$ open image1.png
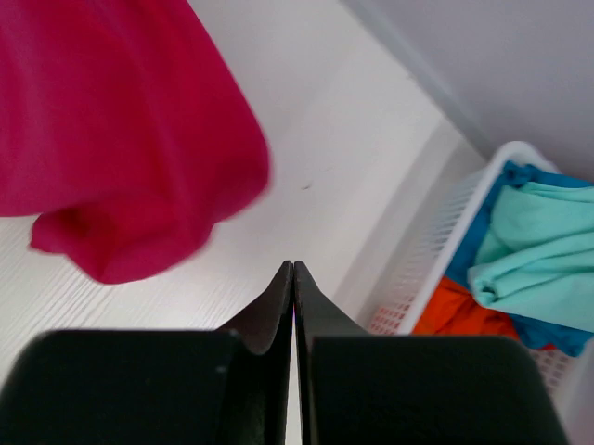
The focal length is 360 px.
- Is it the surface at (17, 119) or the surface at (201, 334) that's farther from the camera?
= surface at (17, 119)
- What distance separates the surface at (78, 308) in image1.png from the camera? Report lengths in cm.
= 33.5
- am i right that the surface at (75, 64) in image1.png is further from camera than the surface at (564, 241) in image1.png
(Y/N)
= N
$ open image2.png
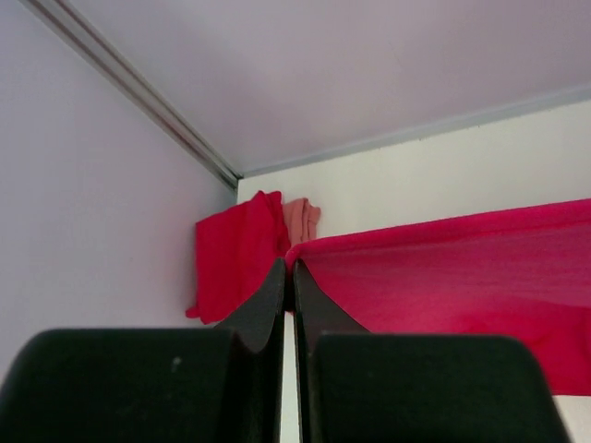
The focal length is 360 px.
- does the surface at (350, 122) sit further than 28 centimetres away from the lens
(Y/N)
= Y
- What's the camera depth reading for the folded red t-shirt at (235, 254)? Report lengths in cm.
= 61.0
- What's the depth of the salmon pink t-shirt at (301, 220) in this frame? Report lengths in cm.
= 63.1
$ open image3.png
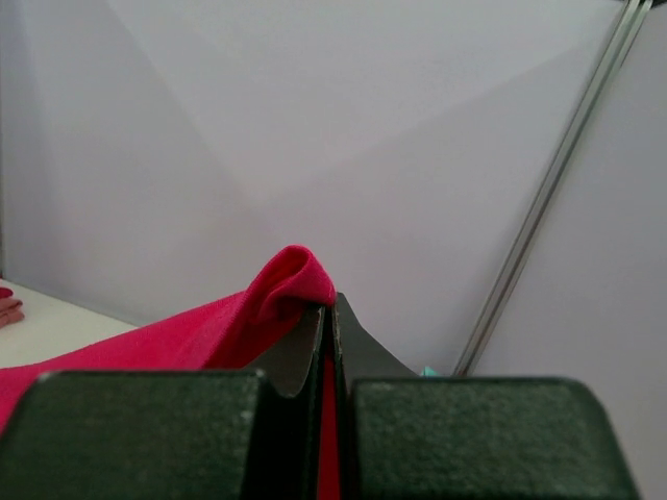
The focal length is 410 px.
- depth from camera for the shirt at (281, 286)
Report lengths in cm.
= 12.6
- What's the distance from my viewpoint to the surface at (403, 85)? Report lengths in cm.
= 76.5
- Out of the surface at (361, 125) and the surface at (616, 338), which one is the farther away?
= surface at (361, 125)
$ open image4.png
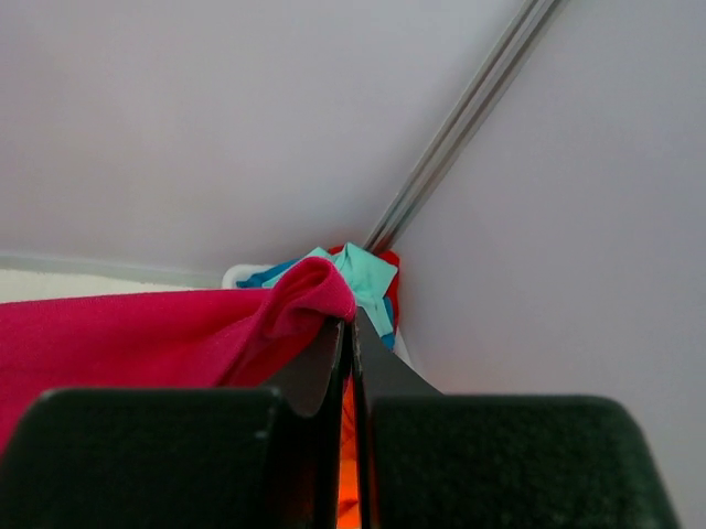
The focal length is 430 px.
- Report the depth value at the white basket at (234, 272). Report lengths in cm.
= 59.7
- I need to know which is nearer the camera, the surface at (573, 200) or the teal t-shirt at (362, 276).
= surface at (573, 200)
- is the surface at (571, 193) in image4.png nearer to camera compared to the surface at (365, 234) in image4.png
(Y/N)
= Y
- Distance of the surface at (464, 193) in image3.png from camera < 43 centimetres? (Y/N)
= N
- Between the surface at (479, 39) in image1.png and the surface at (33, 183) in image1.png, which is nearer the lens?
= surface at (33, 183) in image1.png
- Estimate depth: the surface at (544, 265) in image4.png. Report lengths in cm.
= 46.0
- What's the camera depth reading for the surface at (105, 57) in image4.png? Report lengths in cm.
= 43.2
